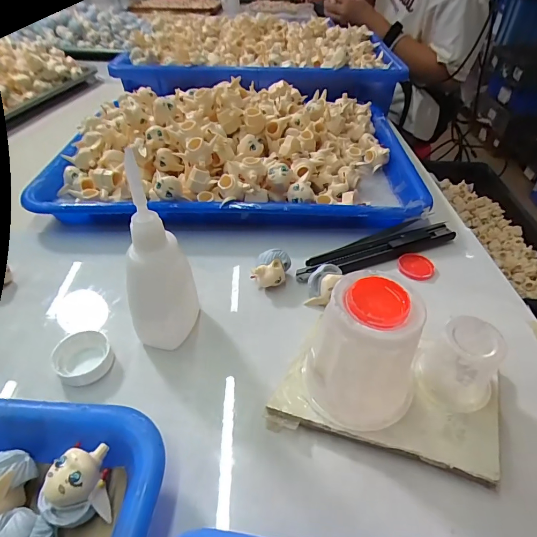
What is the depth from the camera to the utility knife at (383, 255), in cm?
28.2
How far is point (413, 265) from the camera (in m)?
0.275
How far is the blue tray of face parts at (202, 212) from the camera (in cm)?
36.4
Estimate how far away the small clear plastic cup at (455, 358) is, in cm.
18.5
